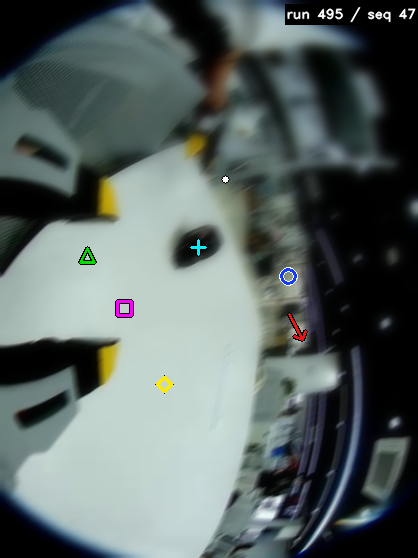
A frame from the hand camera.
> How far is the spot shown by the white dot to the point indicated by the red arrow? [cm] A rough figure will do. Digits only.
551
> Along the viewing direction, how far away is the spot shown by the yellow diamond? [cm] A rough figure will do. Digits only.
29
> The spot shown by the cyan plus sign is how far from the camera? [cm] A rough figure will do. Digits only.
36
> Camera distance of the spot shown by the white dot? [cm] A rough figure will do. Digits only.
101
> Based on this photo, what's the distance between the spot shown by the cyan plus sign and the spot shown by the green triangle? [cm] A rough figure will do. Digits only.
22
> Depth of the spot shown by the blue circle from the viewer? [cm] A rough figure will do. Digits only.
512
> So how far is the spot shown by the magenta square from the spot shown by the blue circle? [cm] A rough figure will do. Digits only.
558
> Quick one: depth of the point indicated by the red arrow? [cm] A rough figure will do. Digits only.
494
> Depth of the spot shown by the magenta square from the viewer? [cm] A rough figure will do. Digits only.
24
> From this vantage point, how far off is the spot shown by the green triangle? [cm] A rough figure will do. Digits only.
20
